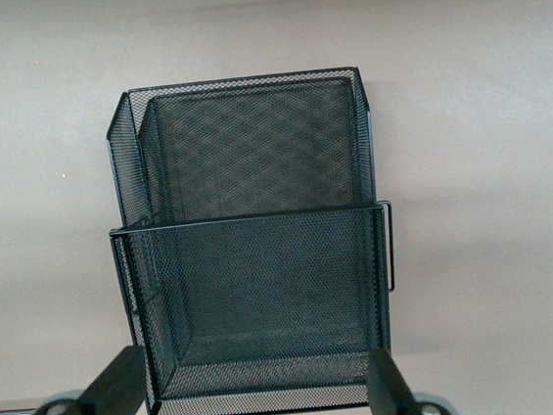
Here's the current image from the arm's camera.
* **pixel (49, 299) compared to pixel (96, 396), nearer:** Pixel (96, 396).
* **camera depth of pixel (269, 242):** 0.492 m.
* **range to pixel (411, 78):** 0.456 m.
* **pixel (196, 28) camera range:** 0.456 m.
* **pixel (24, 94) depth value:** 0.476 m.
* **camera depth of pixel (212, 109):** 0.469 m.
